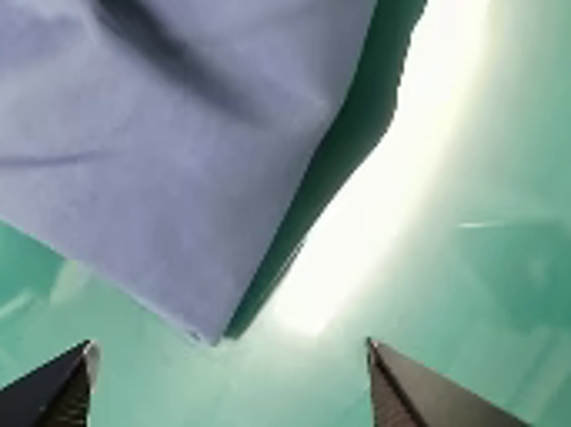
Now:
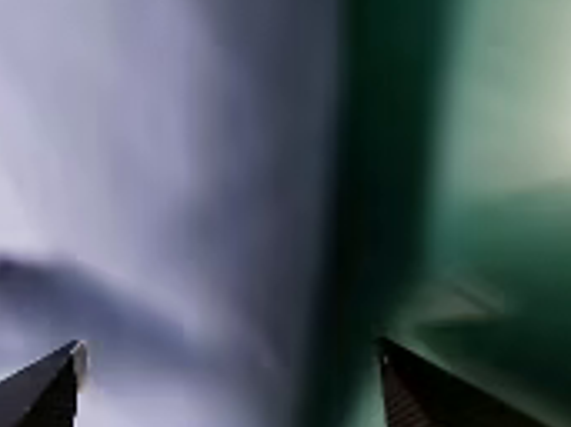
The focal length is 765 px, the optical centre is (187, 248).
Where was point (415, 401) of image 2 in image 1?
on the gripper
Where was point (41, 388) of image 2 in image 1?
on the gripper
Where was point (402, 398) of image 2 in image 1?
on the gripper
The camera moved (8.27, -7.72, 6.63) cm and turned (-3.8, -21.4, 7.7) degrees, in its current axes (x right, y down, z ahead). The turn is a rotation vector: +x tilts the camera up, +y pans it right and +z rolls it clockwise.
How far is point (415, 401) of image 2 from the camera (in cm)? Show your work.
Match in image 1: it moves with the camera, so can't triangulate
Estimated depth ~ 14.3 cm
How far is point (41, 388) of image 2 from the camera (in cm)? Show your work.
Match in image 1: it moves with the camera, so can't triangulate
Estimated depth ~ 13.9 cm
